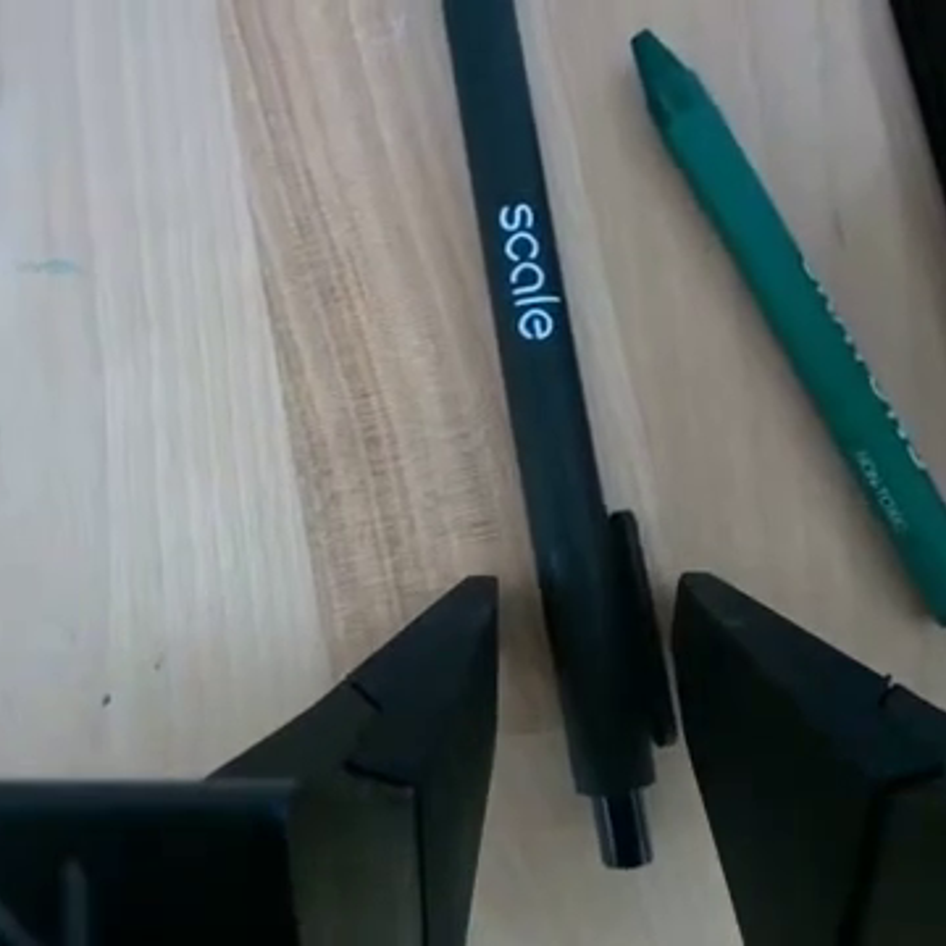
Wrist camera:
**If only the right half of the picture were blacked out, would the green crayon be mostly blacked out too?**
Yes

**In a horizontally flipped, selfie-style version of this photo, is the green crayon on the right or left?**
Left

